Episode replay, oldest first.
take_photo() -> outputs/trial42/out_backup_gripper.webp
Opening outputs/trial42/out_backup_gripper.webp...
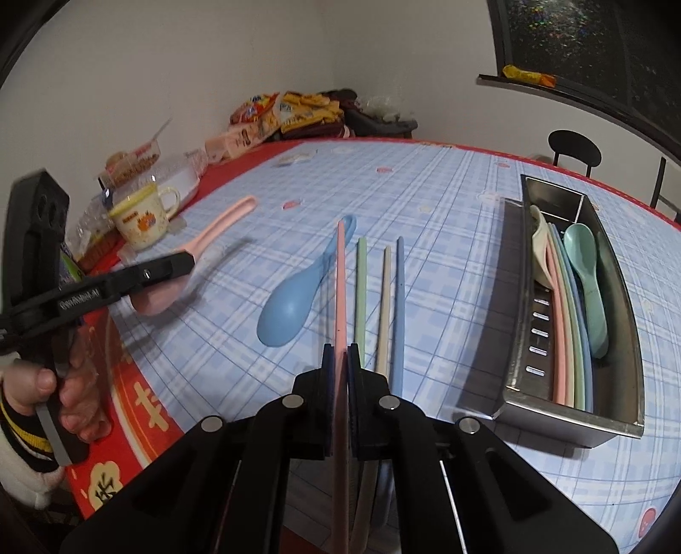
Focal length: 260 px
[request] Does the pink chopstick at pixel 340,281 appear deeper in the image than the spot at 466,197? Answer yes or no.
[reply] no
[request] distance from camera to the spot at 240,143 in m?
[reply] approx. 0.694 m
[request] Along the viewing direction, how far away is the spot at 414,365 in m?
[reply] approx. 0.148 m
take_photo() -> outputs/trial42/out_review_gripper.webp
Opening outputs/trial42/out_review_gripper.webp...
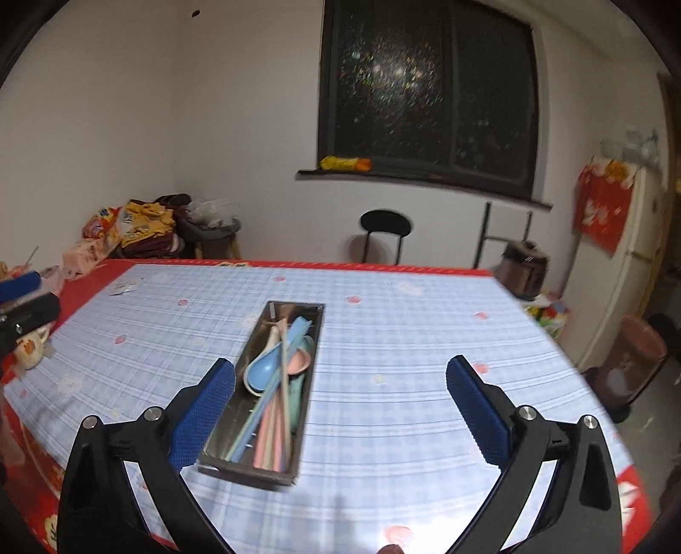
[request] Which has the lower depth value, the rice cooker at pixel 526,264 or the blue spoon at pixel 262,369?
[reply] the blue spoon
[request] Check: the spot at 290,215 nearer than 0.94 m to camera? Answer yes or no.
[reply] no
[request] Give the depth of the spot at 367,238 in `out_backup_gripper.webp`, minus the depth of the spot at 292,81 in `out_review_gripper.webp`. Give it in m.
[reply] -0.767 m
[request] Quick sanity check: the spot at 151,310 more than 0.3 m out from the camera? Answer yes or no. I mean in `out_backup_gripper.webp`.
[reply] no
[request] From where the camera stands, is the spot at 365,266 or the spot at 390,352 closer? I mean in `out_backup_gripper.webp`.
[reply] the spot at 390,352
